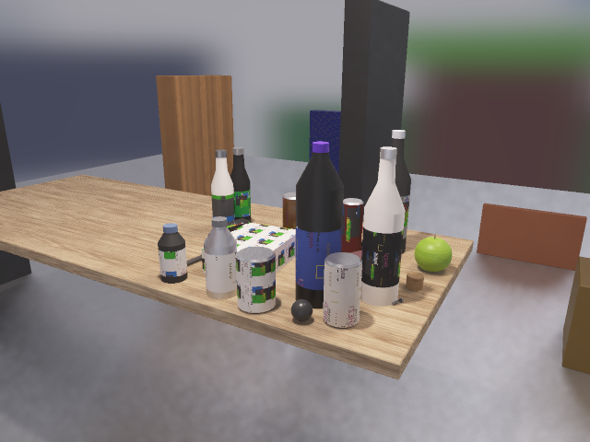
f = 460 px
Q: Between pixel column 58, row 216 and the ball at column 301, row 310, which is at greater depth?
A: pixel column 58, row 216
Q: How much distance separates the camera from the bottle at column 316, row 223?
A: approximately 83.6 cm
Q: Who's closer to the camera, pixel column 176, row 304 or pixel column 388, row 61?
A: pixel column 176, row 304
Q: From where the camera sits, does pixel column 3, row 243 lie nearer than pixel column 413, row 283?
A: no
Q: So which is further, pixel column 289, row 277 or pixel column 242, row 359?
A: pixel column 242, row 359
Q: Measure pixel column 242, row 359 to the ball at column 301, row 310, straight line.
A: approximately 123.5 cm
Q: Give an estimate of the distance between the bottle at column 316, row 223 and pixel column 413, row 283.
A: approximately 26.9 cm
